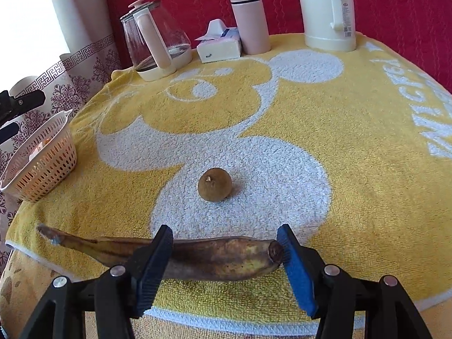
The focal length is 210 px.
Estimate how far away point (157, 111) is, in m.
0.321
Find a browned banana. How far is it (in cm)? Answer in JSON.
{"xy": [213, 257], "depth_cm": 10.7}
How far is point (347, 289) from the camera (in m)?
0.061
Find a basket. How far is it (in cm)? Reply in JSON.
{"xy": [44, 161], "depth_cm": 21.5}
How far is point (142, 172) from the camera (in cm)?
22.6
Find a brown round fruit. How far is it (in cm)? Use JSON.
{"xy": [214, 185], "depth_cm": 16.4}
